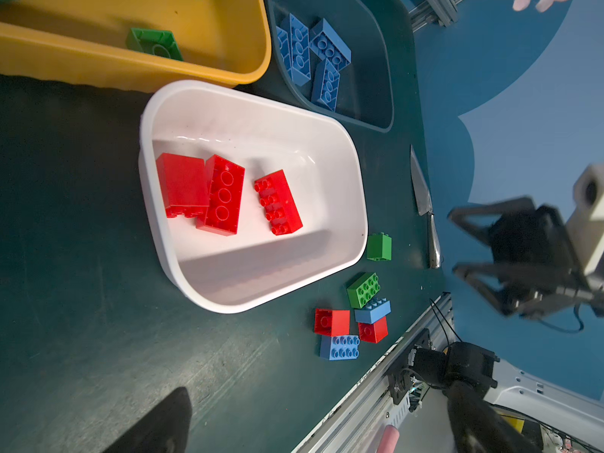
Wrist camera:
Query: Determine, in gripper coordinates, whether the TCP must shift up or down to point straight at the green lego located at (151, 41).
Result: Up.
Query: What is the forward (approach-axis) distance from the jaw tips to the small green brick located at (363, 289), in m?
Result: 0.271 meters.
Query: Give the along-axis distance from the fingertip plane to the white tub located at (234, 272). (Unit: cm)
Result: 16.4 centimeters.
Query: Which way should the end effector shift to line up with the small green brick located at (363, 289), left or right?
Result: Right.
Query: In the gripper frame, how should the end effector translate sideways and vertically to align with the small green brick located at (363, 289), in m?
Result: 0.074 meters right and 0.149 meters down.
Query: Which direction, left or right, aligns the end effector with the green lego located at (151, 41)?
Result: Left.
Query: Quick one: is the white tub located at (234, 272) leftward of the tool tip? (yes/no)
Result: Yes.
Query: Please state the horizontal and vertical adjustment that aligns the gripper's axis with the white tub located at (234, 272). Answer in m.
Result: 0.084 meters left and 0.051 meters down.
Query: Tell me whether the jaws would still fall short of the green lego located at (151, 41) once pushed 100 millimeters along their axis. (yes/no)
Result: Yes.
